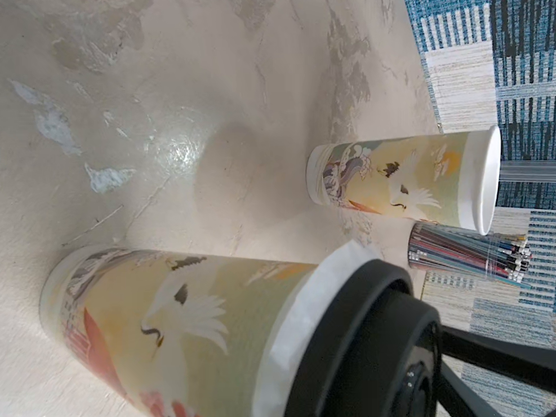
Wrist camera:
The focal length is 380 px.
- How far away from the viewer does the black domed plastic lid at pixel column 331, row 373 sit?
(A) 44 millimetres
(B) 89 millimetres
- B
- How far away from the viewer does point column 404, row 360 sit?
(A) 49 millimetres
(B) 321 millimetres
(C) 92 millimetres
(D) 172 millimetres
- C
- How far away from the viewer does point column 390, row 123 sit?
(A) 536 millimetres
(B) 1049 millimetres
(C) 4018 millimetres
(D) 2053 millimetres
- A
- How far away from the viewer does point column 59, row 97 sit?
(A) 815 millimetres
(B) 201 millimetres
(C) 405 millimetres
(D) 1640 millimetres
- B
